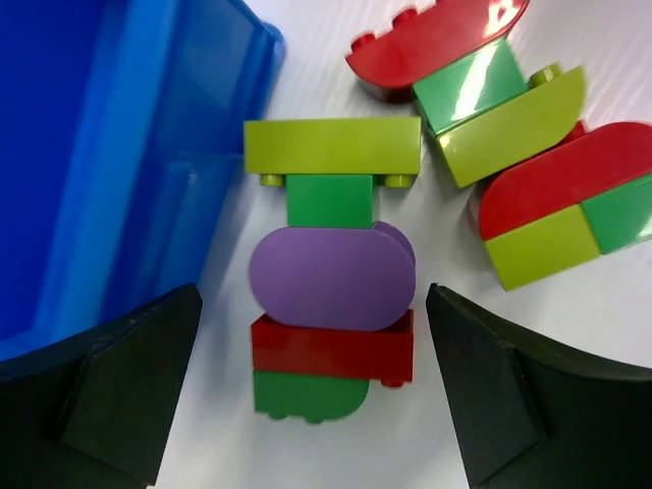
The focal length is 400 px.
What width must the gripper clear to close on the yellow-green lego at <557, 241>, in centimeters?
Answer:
1.8
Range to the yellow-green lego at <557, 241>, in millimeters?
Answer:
128
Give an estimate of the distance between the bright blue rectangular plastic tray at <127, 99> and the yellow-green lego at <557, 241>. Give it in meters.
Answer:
0.131
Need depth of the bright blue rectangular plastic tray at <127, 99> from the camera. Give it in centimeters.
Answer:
9.6
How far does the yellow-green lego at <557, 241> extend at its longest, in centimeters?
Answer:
3.1
